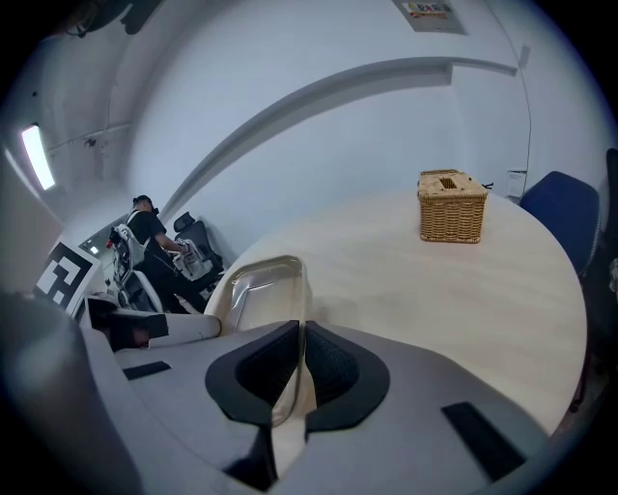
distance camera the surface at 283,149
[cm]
That's 99.7 cm.
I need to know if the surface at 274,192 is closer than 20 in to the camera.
No
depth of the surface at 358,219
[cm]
That's 47.5 cm.
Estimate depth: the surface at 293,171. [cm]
Close to 107.5 cm.
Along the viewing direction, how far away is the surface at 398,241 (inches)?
11.7 in.
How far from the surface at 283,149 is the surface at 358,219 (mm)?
I get 919 mm.
